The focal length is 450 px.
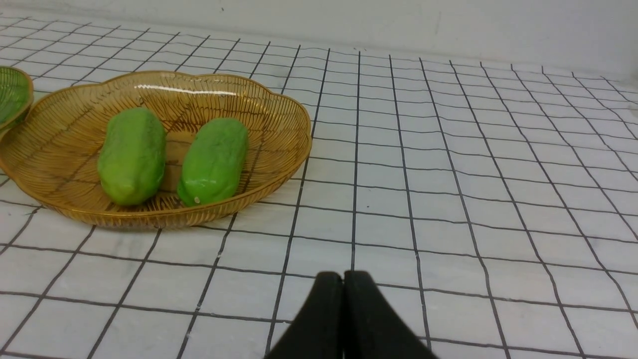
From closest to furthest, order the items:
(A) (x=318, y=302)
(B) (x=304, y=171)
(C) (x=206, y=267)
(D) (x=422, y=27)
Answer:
(A) (x=318, y=302) < (C) (x=206, y=267) < (B) (x=304, y=171) < (D) (x=422, y=27)

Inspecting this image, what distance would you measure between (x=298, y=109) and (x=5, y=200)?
0.257 metres

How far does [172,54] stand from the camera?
636mm

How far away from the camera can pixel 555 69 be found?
725 mm

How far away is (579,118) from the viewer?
579 millimetres

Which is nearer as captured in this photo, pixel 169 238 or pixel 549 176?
pixel 169 238

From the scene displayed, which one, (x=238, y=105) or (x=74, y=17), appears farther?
(x=74, y=17)

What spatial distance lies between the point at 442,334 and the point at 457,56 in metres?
0.564

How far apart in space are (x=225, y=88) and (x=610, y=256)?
1.292 feet

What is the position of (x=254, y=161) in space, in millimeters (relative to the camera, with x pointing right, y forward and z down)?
(-71, 432, -25)

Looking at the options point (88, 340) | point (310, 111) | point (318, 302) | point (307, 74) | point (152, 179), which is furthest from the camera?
point (307, 74)

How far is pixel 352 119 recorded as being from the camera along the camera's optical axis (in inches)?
20.70

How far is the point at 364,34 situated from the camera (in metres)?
0.729

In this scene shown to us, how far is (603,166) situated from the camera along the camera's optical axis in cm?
48.2

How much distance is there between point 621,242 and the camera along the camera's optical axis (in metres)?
0.379

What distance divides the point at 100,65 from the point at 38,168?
0.259 meters

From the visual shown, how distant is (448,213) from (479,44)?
43.9 cm

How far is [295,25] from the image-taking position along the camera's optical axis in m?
0.729

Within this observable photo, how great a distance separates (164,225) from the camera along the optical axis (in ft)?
1.035

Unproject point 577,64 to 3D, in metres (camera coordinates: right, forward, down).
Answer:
(0.399, 0.730, -0.199)

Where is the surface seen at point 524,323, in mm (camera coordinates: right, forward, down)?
(128, 299, 89)

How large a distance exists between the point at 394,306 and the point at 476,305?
0.058 m

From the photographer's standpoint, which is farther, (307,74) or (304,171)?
(307,74)
